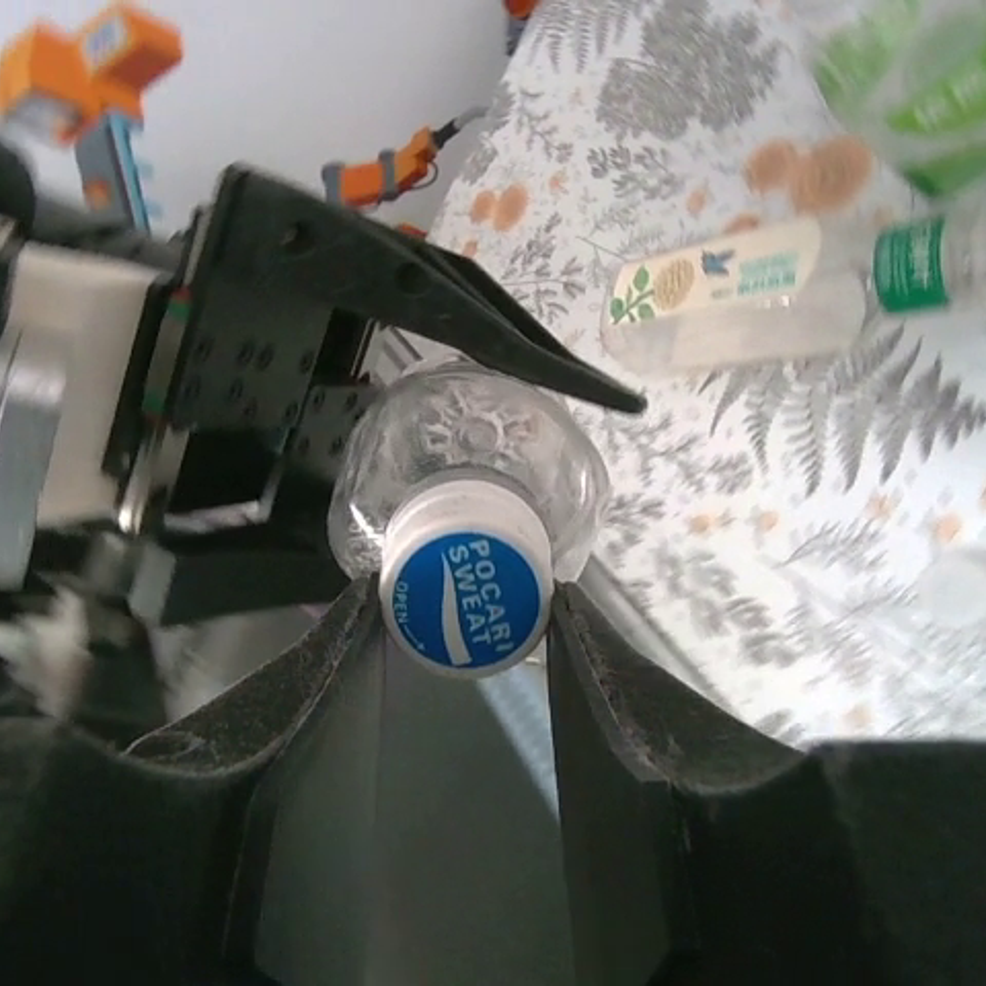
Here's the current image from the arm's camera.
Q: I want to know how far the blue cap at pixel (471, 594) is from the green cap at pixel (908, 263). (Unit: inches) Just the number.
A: 11.9
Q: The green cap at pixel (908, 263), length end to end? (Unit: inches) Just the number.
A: 1.5
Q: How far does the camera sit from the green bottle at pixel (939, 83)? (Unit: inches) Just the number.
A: 11.7
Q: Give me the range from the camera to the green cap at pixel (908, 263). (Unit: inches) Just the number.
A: 13.5
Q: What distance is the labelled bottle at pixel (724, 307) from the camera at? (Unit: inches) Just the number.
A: 15.5
